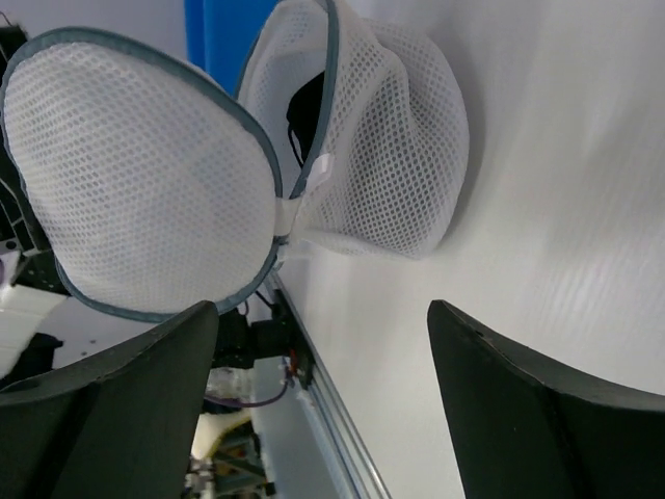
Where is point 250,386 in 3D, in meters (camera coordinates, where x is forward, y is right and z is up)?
(1.093, -0.219, -0.358)

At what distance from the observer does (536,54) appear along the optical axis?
8.11 inches

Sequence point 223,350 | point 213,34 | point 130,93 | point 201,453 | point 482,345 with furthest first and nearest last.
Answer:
point 201,453
point 223,350
point 213,34
point 130,93
point 482,345

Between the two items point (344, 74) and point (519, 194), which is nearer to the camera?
point (344, 74)

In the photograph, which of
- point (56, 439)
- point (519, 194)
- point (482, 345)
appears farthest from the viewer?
point (519, 194)

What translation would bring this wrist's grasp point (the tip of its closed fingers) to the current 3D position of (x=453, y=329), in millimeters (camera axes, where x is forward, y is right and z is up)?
(-28, 40, -2)

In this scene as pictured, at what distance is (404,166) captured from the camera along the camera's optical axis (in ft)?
0.77

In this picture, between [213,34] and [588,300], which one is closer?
[588,300]

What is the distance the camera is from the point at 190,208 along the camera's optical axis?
19.6 cm

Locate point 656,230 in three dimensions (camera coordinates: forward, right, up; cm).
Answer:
(16.2, 13.1, 0.9)

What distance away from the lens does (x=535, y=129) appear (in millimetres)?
211

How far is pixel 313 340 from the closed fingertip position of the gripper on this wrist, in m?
0.47

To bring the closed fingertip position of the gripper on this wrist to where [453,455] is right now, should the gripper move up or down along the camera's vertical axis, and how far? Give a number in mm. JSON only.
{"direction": "down", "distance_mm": 132}

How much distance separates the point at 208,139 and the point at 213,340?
0.09 meters

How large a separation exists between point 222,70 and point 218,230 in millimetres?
333

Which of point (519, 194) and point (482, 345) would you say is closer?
point (482, 345)

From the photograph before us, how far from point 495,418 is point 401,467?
33.1 centimetres

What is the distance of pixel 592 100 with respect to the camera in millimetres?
181

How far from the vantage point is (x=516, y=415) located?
81 mm

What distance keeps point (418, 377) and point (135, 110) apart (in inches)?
11.12

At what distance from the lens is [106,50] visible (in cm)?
16.1

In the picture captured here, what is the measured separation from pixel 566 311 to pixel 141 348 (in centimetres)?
19.6

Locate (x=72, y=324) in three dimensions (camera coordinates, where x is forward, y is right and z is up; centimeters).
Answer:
(84.4, -54.5, -15.0)

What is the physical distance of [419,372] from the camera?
33.7cm

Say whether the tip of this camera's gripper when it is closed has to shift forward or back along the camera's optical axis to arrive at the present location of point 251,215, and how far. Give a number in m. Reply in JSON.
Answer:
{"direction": "forward", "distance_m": 0.056}

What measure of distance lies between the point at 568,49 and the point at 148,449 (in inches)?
9.06

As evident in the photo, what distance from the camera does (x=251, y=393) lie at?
1116 mm
